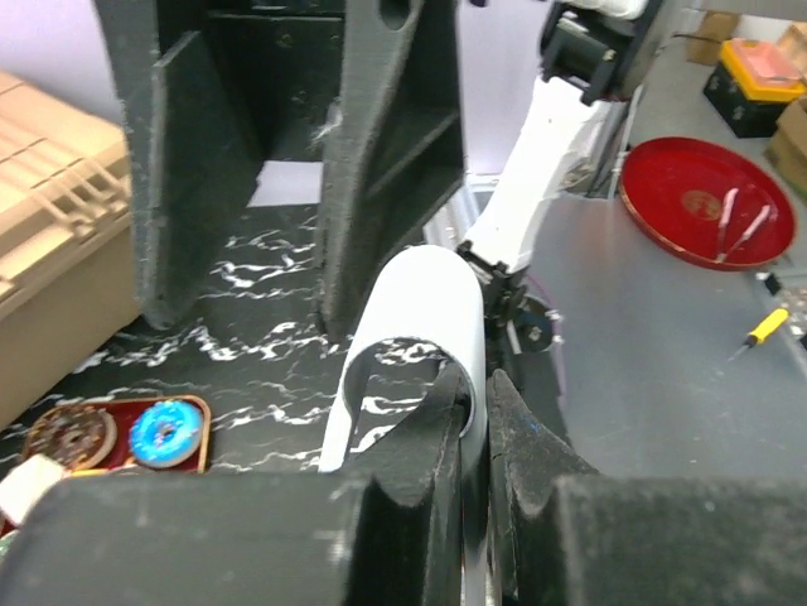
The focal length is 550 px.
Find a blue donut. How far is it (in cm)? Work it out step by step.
Position in the image: (165, 429)
Edge pixels: (130, 434), (201, 434)
Apparent size = 201 - 130 = 71 px
Physical size ≈ 6.9 cm
Depth = focal length · physical size / apparent size = 550 · 6.9 / 71 = 53.5 cm
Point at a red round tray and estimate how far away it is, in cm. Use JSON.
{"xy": [704, 202], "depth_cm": 91.7}
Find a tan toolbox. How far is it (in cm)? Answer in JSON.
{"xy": [23, 240], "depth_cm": 46.9}
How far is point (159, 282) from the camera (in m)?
0.134
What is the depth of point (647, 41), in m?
0.447
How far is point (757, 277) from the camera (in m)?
0.847
